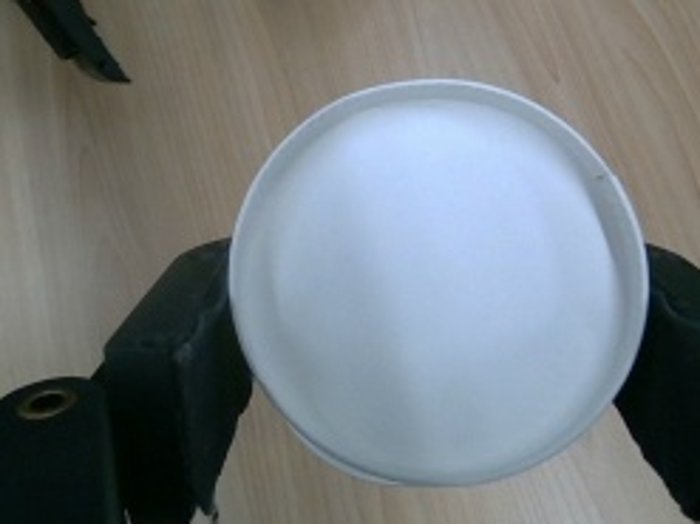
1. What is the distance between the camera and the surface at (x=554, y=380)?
0.079 meters.
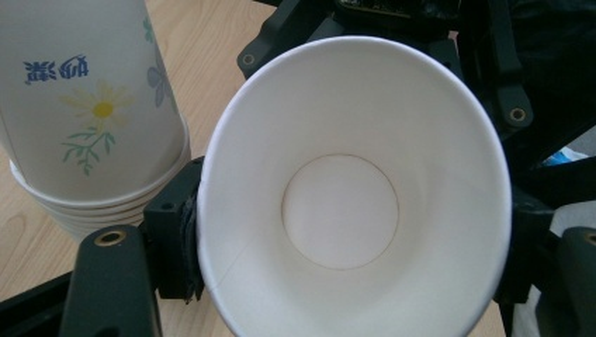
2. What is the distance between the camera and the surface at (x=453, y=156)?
0.079 meters.
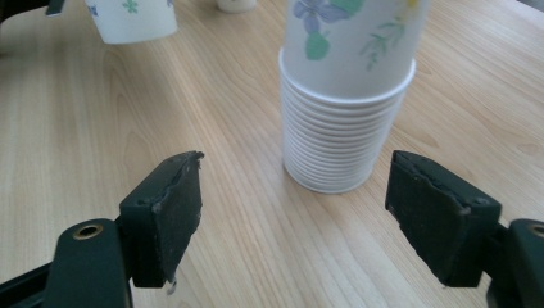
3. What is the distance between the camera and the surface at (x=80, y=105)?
0.282 meters.
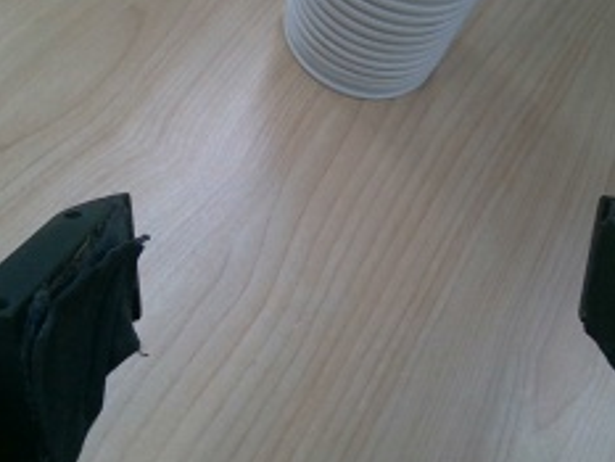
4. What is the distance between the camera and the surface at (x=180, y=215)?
0.211 meters.
